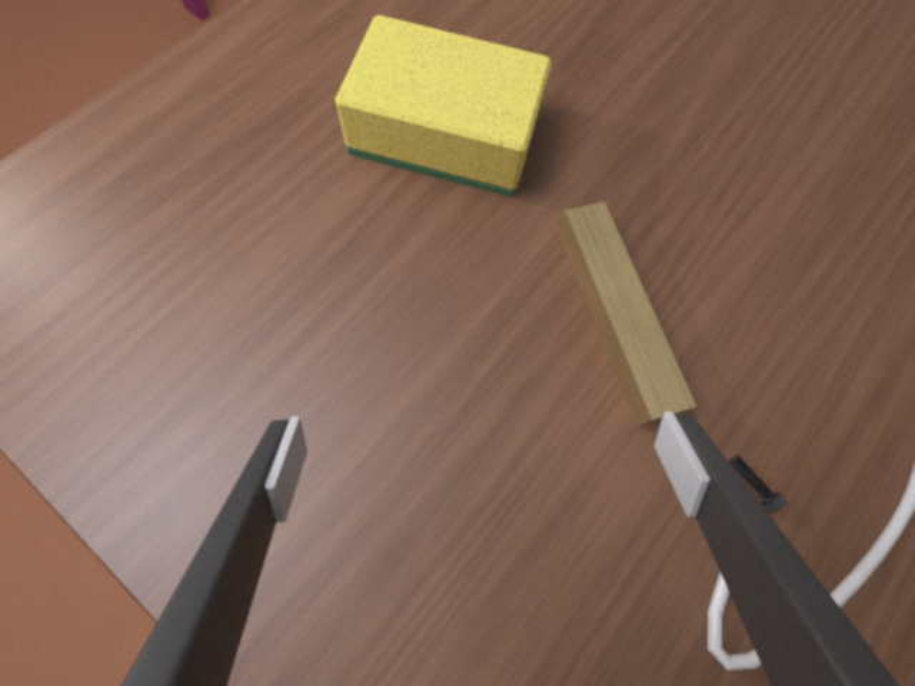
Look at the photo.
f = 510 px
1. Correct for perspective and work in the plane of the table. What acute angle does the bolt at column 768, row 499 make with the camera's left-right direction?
52 deg.
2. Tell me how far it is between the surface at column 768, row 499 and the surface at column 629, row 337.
9.6 cm.
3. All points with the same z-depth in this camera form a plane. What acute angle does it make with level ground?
20 deg.
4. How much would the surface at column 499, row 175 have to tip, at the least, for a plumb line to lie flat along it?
0 deg.
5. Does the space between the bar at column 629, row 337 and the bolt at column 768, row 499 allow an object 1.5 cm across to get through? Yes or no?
Yes.
